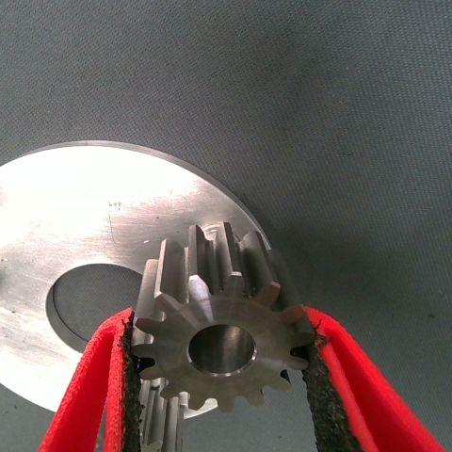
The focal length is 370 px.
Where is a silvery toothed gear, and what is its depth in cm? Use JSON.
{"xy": [214, 315], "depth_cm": 7.8}
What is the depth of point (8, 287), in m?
0.137
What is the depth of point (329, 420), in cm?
7.3
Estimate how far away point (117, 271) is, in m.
0.139
